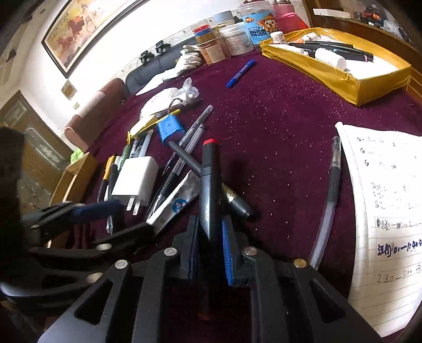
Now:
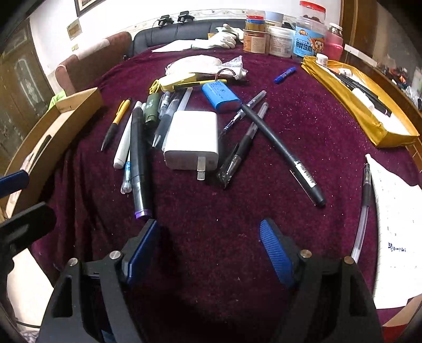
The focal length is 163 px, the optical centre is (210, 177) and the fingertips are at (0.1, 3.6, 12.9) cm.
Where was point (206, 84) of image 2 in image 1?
[159, 122]
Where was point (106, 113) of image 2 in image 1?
[102, 169]
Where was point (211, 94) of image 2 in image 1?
[160, 133]
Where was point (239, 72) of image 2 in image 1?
[185, 97]
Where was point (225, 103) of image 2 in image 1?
[169, 137]
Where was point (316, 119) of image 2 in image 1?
[267, 109]
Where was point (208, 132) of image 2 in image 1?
[138, 177]
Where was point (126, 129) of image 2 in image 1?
[108, 184]
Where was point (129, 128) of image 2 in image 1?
[108, 184]
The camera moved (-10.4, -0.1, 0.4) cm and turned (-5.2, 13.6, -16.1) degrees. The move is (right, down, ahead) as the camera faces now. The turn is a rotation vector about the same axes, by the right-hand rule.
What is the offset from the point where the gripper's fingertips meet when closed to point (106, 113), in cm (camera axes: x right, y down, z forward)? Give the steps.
Same point in image 1: (102, 169)
Lens distortion: too large to triangulate
Estimated depth: about 23.2 cm
Right of the camera: about -18.8 cm
Down from the camera: about -11.6 cm
From the fingertips = (right, down, depth) - fingertips = (-18.8, -11.6, 23.2) - (0.1, 3.6, 12.9) = (-18.9, -15.2, 10.3) cm
Between the fingers? no
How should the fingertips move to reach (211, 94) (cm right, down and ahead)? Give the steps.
Same point in image 1: (160, 133)
Lens distortion: small
Corrected for the turn = (160, 133) rotated by (5.2, -13.6, 16.1) degrees = (130, 91)
Shift in x = 130 - 211 = -81 px
Pixels from centre = 130 - 210 = -80 px
Depth = (focal length * move right - pixels from centre * move ahead) / shift = (163 * (-10.4) - (-80) * 0.4) / (-81) = (-1695.2 - (-32)) / (-81) = -1663.2 / (-81) = 20.5 cm
Right of the camera: about 0.1 cm
Down from the camera: about -11.5 cm
From the fingertips = (right, down, depth) - fingertips = (0.1, -11.5, 20.5) - (0.1, 3.6, 12.9) = (0.0, -15.1, 7.6) cm
Between the fingers? no
